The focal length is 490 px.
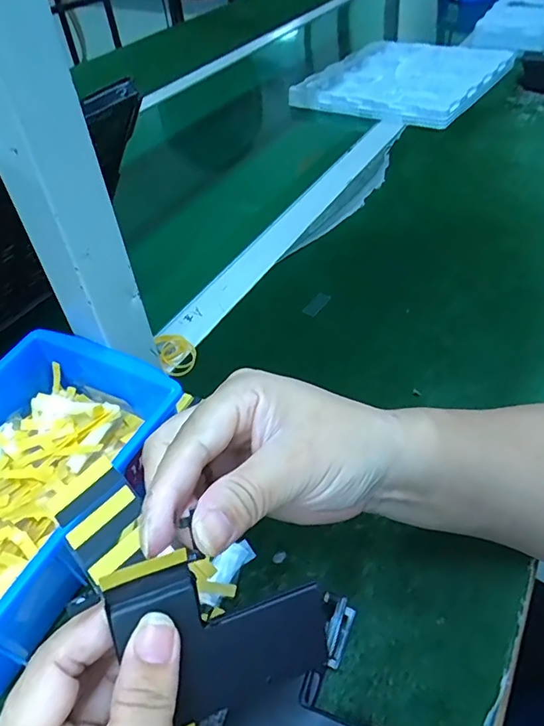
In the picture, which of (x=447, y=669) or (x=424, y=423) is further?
(x=447, y=669)

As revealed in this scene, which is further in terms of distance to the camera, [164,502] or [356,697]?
[356,697]

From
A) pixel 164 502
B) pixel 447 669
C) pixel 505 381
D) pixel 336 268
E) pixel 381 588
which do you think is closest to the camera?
pixel 164 502

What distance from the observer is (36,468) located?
328 mm

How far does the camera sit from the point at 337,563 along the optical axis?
0.996 feet

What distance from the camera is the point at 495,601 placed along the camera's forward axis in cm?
28.4

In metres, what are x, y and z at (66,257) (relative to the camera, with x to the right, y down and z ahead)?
(-0.124, -0.064, 0.298)

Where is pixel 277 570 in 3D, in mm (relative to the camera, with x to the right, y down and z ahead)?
(3, 127, 301)

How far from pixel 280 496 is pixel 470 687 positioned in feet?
0.553

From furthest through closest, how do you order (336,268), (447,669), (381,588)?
(336,268)
(381,588)
(447,669)

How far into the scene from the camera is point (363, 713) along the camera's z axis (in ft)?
0.818

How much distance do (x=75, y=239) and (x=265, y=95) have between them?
1.574m

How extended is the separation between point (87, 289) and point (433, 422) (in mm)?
223

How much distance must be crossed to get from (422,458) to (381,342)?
8.64 inches

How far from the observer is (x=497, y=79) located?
83.7 centimetres

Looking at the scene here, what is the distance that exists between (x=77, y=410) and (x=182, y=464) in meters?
0.206

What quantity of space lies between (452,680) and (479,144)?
0.706 metres

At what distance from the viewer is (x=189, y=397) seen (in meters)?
0.393

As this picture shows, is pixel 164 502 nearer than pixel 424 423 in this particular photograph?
Yes

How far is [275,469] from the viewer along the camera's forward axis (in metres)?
0.184

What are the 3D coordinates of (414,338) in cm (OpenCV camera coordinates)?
(12.6, -2.2, 43.7)

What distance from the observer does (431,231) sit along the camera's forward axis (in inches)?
22.20

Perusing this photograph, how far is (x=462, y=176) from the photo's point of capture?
0.640 metres
